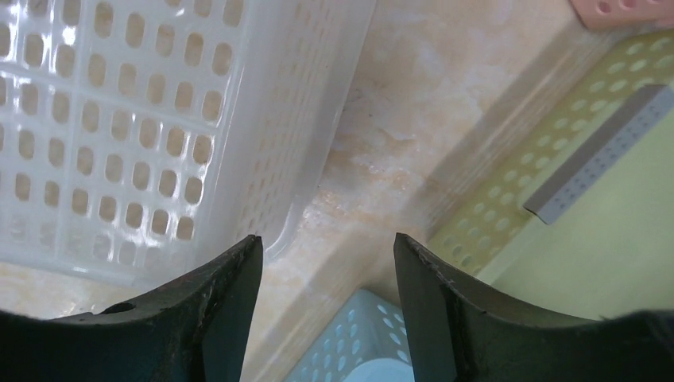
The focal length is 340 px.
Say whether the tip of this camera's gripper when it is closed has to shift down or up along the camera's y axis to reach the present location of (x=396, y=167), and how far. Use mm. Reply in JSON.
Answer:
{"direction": "up", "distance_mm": 38}

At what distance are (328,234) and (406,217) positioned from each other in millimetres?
58

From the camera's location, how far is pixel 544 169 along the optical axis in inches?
7.60

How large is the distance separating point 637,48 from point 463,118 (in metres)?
0.107

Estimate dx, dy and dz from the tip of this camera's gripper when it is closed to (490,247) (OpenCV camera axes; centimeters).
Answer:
(8.9, 1.0, 4.2)

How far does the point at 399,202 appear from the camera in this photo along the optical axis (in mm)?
246

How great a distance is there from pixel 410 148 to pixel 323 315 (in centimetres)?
14.4

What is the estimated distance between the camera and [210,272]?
0.097 m

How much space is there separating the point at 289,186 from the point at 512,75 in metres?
0.166

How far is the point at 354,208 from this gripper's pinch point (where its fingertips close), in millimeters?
97

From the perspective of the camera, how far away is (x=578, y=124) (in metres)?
0.202

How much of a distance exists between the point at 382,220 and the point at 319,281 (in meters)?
0.066

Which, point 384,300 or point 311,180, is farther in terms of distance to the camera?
point 384,300

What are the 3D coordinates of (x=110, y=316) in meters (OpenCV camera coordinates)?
(-0.043, 0.024, 0.065)

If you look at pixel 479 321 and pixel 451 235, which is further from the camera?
pixel 451 235

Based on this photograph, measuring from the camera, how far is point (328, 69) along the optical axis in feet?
0.695

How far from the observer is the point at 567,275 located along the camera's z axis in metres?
0.279

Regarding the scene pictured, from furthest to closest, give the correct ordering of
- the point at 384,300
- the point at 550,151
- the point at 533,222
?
the point at 384,300
the point at 550,151
the point at 533,222

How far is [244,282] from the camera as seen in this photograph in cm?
11.7

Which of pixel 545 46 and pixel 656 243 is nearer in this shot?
pixel 545 46

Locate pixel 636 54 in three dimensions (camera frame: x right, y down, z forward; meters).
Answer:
(0.177, -0.082, 0.201)

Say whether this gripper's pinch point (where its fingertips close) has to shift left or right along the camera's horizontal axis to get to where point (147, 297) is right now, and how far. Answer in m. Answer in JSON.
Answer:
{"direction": "left", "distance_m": 0.041}

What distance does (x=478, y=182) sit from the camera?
248 millimetres

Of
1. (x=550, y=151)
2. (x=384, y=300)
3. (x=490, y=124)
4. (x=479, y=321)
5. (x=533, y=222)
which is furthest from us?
(x=384, y=300)

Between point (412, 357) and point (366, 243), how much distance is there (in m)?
0.137

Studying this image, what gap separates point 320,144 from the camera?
228 millimetres

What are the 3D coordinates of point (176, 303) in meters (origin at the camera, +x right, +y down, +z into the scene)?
(-0.036, 0.024, 0.076)
